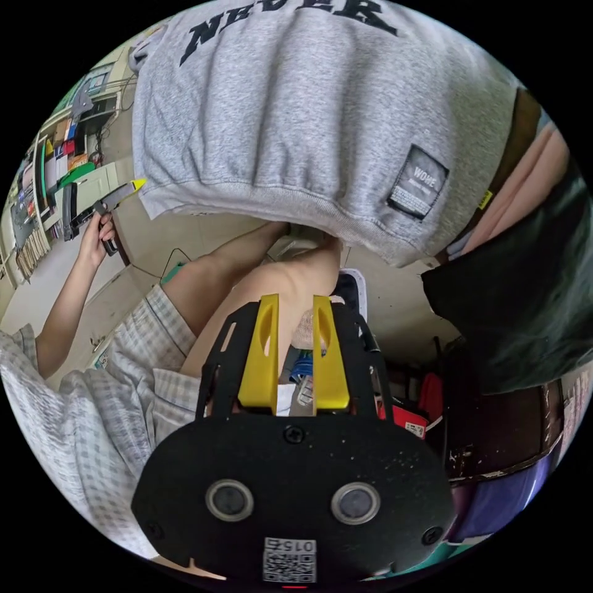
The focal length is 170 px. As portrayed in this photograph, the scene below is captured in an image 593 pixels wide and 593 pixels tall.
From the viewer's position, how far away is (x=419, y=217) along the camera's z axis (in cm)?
16.6

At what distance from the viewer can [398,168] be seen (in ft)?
0.438

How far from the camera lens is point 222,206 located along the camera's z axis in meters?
0.284

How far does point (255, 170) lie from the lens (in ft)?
0.610

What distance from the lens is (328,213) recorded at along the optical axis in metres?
0.216

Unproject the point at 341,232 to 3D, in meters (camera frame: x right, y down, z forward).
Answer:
(0.067, -0.102, 0.248)

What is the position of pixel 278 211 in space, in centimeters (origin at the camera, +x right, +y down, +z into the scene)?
(-3.0, -13.9, 25.3)

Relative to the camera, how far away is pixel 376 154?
0.125 m

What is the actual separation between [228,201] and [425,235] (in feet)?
0.999

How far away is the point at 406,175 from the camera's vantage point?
0.447ft

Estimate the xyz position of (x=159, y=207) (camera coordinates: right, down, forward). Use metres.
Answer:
(-0.316, -0.210, 0.288)

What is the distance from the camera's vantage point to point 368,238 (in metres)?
0.228

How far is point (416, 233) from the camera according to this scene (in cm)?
18.4
